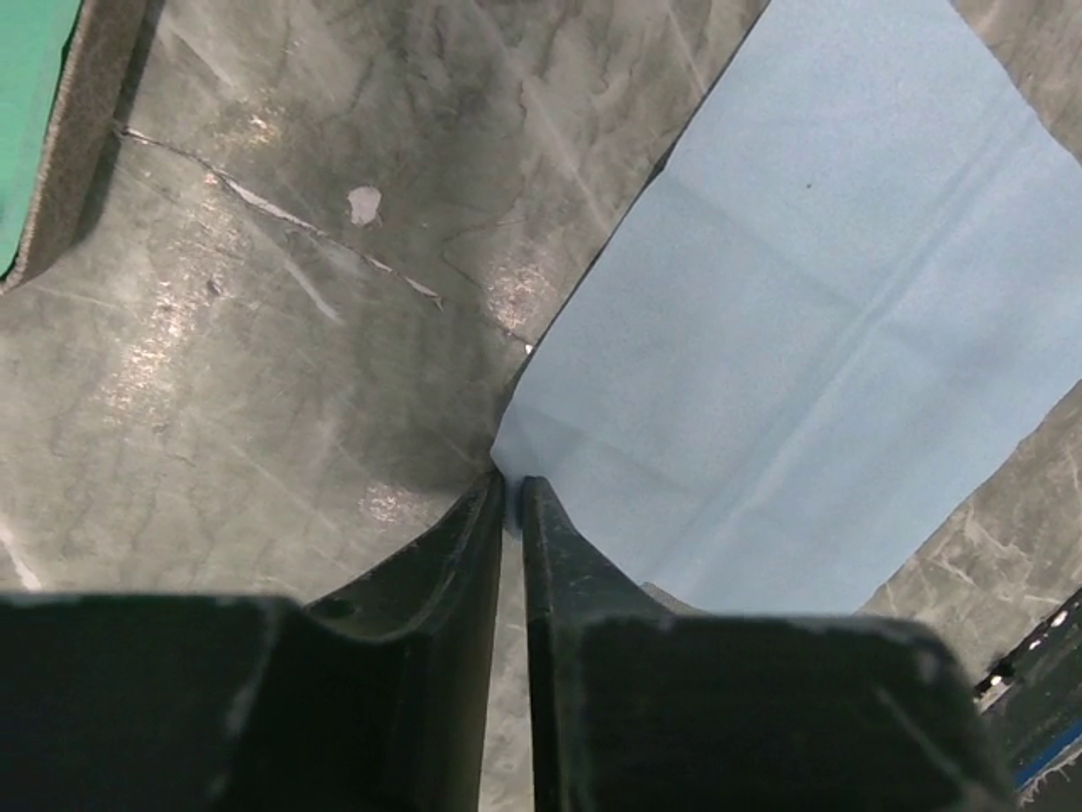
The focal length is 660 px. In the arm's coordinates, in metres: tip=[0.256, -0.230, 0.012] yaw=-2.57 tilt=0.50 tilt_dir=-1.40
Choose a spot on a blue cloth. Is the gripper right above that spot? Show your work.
Blue cloth: pixel (797, 339)
Where the gripper would land: (509, 480)
Error right in the image ≈ 0.067 m
Error up in the image ≈ 0.031 m
Image right, in the arm's axes = (cos(yaw), sin(yaw)) = (cos(-2.57), sin(-2.57)) = (-0.841, -0.541)
Image up, in the arm's axes = (-sin(yaw), cos(yaw)) = (0.541, -0.841)
Move = error right × image right + error up × image up = 0.067 × (-0.841, -0.541) + 0.031 × (0.541, -0.841) = (-0.040, -0.062) m
Target = tip + move = (0.256, -0.230) + (-0.040, -0.062) = (0.216, -0.292) m
Distance to move = √((-0.040)² + (-0.062)²) = 0.074 m
Lined up (within 0.02 m)? 0.074 ≥ 0.02, so no
